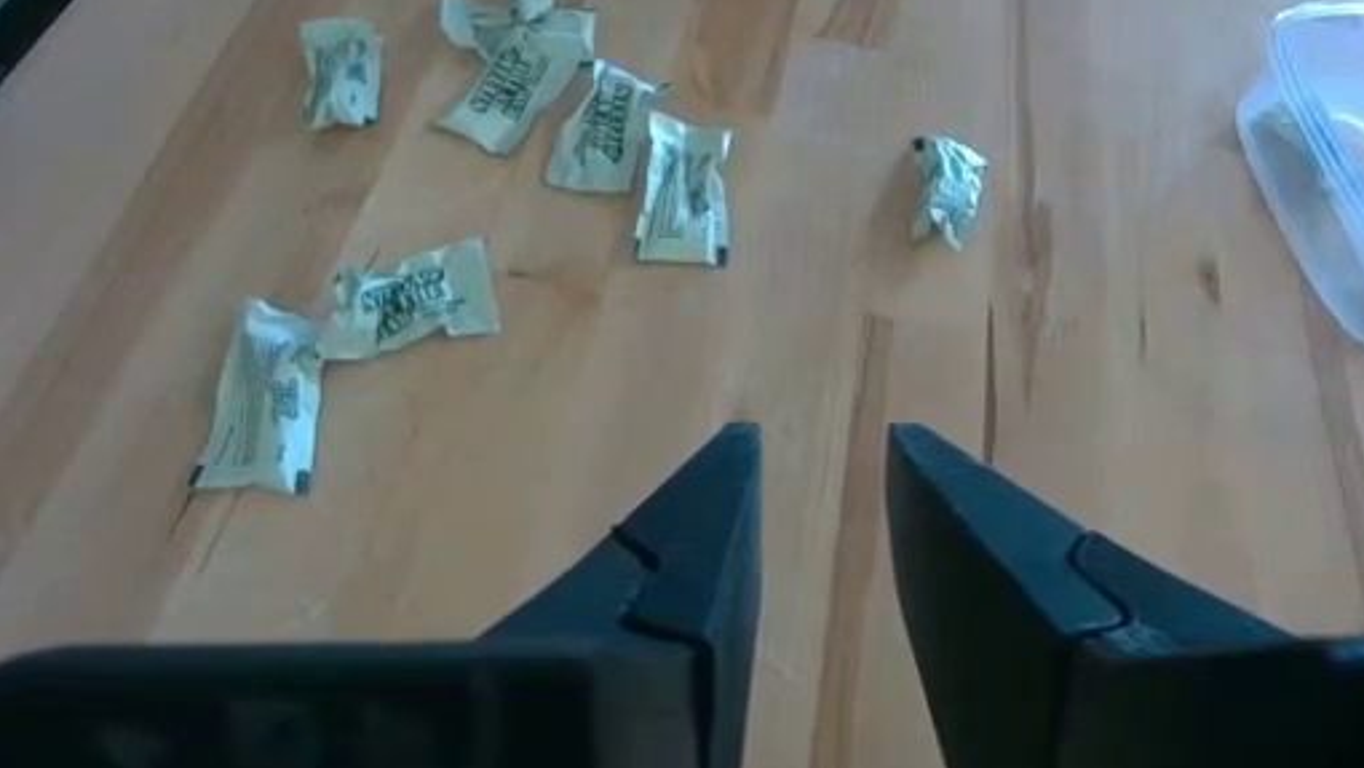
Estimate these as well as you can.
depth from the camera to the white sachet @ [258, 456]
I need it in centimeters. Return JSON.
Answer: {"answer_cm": 24.7}
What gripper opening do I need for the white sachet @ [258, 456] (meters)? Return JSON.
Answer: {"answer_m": 0.030}
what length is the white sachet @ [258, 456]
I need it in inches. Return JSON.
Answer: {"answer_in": 2.2}
